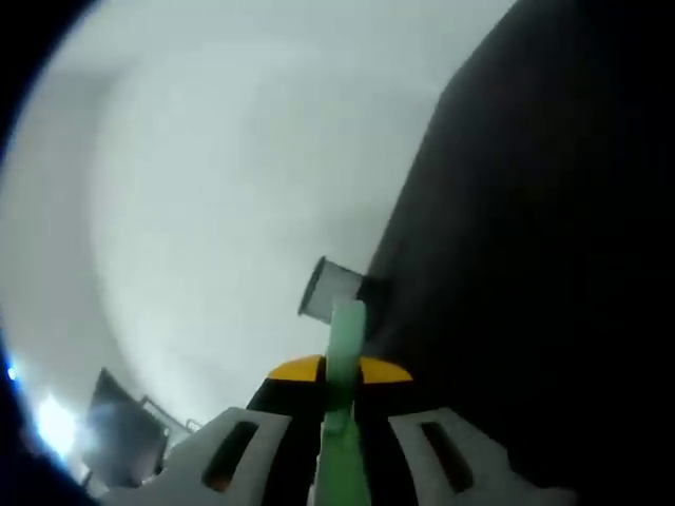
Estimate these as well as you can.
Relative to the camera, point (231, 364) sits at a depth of 77.4 centimeters.
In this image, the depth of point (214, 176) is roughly 52.9 centimeters.
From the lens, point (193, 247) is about 61.3 centimeters away.
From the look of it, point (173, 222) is 59.6 centimeters from the camera.
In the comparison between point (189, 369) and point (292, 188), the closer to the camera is point (292, 188).
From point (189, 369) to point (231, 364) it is 37.5 centimeters.
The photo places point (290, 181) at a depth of 51.3 centimeters.
